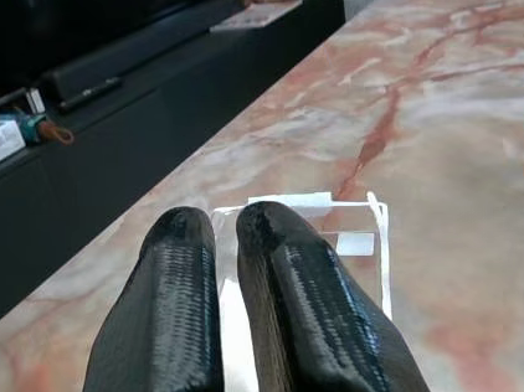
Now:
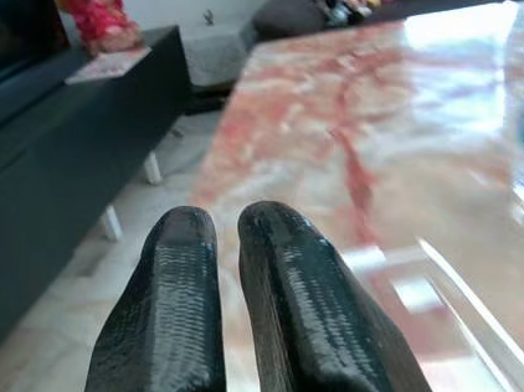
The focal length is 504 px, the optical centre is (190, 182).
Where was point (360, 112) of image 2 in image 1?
[433, 69]
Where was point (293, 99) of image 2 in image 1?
[375, 53]
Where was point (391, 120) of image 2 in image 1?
[460, 80]
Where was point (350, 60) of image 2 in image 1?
[465, 15]
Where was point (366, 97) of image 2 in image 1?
[451, 55]
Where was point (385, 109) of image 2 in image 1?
[462, 69]
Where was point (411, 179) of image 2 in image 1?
[434, 140]
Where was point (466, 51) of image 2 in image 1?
out of view
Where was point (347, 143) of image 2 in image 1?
[396, 99]
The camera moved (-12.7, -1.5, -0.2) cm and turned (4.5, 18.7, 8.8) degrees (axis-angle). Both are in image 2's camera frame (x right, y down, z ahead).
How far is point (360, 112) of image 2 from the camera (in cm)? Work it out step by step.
Match in image 1: (433, 69)
Lens distortion: small
Without the rotation = (433, 69) rotated by (-4.5, -18.7, -8.8) degrees = (236, 98)
Shift in x = 236 - 360 = -124 px
Pixels from centre = 236 - 190 = 46 px
Depth = (focal length × move right - pixels from centre × move ahead) / shift = (504 × (-12.7) - 46 × (-0.2)) / (-124) = (-6400.8 - (-9.2)) / (-124) = -6391.6 / (-124) = 51.5 cm
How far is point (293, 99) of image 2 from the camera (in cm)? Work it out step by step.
Match in image 1: (375, 53)
Lens distortion: small
Without the rotation = (375, 53) rotated by (-4.5, -18.7, -8.8) degrees = (185, 88)
Shift in x = 185 - 293 = -108 px
Pixels from centre = 185 - 190 = -5 px
Depth = (focal length × move right - pixels from centre × move ahead) / shift = (504 × (-12.7) - (-5) × (-0.2)) / (-108) = (-6400.8 - 1) / (-108) = -6401.8 / (-108) = 59.3 cm
